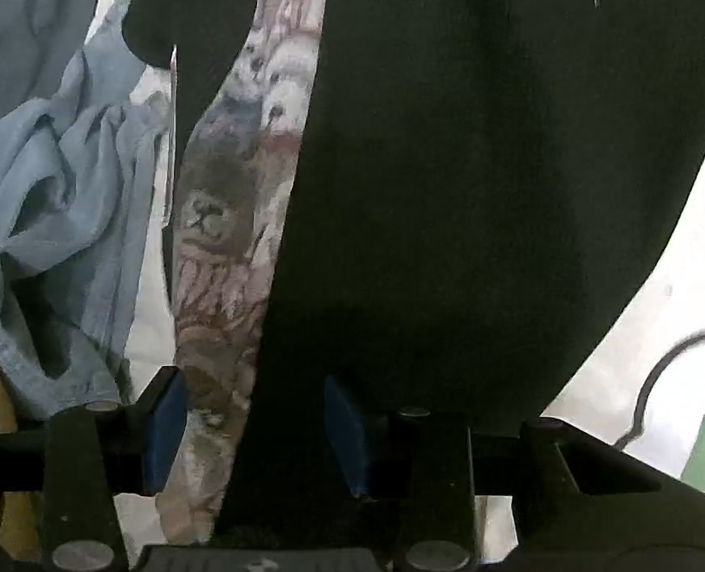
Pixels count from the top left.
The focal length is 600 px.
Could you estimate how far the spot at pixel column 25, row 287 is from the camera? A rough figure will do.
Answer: 35 centimetres
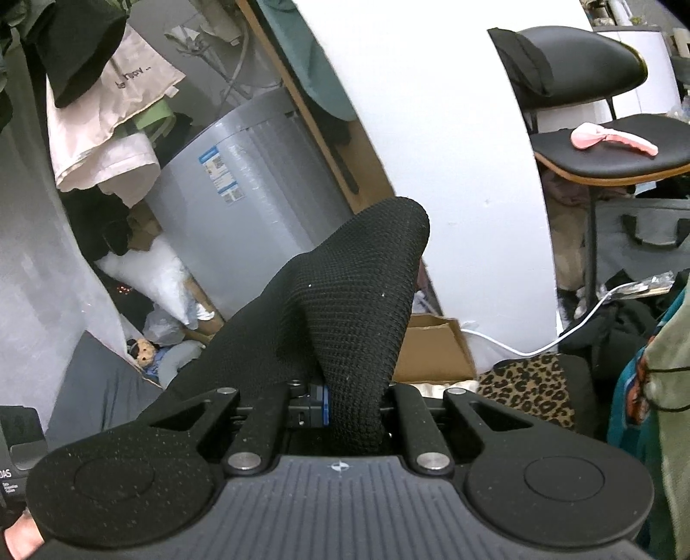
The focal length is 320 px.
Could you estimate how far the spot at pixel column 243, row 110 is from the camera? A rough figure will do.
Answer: 66 centimetres
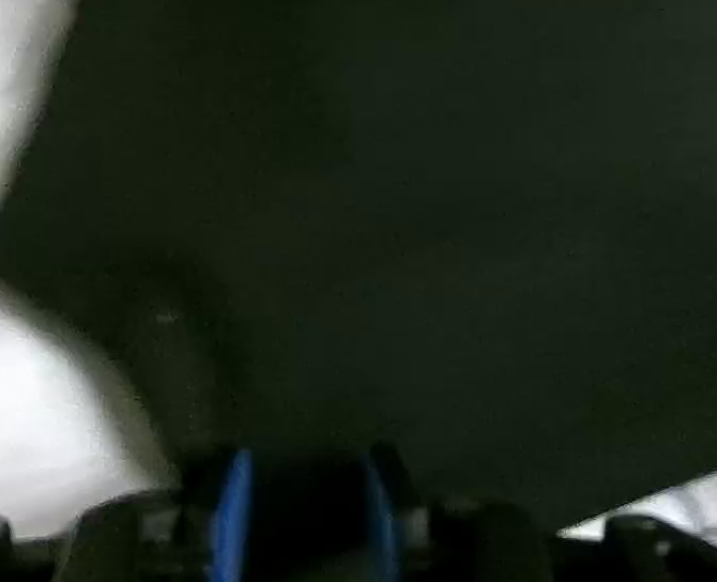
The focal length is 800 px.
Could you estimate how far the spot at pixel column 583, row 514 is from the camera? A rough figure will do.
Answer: 18 centimetres
